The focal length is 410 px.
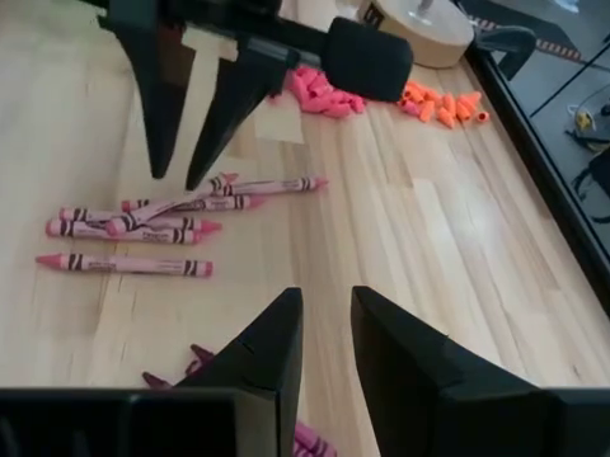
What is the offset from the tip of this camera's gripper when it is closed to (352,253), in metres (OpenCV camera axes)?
(0.026, -0.002, 0.183)

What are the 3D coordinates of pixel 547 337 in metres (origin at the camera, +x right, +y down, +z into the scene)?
(0.182, 0.082, 0.312)

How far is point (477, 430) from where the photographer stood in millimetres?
52

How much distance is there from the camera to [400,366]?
7.6cm

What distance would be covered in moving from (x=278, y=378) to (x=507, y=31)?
595 mm

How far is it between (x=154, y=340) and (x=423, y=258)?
200mm

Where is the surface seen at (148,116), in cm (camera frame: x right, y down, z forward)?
(-7.9, -5.6, 20.4)

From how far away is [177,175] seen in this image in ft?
0.91

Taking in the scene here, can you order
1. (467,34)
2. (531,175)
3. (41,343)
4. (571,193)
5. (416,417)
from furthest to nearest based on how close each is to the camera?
(467,34) > (531,175) > (571,193) > (41,343) > (416,417)

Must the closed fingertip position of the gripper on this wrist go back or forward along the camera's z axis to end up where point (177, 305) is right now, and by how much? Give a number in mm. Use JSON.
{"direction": "forward", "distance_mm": 118}

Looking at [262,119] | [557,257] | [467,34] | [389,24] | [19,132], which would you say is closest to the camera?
[19,132]

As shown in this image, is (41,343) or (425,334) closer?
(425,334)

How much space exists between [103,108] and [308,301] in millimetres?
198

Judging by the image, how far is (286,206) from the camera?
0.30 metres

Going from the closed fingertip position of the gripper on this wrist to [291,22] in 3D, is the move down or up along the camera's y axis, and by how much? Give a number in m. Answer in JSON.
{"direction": "up", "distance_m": 0.116}

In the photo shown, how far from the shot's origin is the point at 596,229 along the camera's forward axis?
38.1 cm

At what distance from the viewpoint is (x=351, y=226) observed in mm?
307

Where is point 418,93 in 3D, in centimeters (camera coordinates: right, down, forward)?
(11.6, -13.9, 42.6)

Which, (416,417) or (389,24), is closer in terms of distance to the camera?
(416,417)

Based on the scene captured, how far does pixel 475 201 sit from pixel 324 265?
178 mm

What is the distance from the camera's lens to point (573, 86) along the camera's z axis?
9.276 ft

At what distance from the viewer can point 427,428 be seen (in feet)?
0.22

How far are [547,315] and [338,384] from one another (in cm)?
19.3

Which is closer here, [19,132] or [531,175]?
[19,132]

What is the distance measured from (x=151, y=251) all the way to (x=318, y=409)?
13.0 centimetres

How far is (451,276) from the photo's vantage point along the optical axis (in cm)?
31.4

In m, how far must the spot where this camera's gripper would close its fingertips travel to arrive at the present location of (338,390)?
0.14
